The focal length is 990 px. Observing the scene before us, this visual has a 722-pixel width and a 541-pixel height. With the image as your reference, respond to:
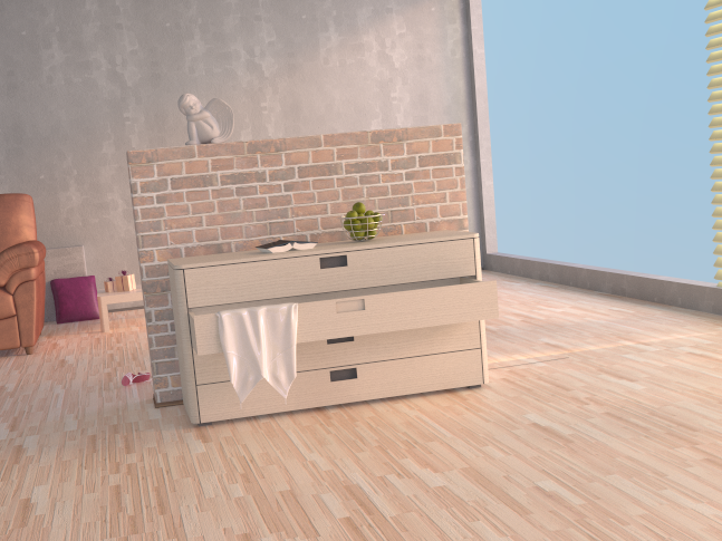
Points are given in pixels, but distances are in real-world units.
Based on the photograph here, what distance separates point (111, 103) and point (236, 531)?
216 inches

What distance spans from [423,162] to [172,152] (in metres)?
1.06

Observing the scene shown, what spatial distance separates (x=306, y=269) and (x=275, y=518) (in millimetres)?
1283

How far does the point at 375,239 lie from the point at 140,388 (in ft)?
4.37

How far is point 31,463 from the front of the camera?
3331 millimetres

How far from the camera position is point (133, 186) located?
3956mm

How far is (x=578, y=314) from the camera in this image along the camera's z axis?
5.56 meters

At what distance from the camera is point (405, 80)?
7984 millimetres

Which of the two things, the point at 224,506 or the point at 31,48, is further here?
the point at 31,48

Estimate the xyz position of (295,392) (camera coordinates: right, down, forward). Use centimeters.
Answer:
(-25, 46, 372)

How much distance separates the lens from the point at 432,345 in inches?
151

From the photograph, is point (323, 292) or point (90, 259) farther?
point (90, 259)

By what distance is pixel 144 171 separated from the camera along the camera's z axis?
3964 mm

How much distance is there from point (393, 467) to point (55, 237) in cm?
511

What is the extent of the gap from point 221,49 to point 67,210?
169 cm

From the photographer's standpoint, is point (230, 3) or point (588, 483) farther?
point (230, 3)

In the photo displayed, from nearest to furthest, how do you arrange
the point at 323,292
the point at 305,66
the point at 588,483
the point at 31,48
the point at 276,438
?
the point at 588,483 → the point at 276,438 → the point at 323,292 → the point at 31,48 → the point at 305,66

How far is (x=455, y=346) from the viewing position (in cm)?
387

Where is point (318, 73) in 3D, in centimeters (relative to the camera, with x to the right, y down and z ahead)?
(-33, -154, 780)

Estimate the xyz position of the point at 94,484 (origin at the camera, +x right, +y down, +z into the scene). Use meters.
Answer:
(-0.83, 0.67, 3.03)

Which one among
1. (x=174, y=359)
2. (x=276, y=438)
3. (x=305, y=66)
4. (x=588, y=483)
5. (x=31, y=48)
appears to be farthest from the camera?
(x=305, y=66)

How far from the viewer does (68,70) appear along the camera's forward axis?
7.33 m

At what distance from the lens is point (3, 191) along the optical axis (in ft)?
23.9
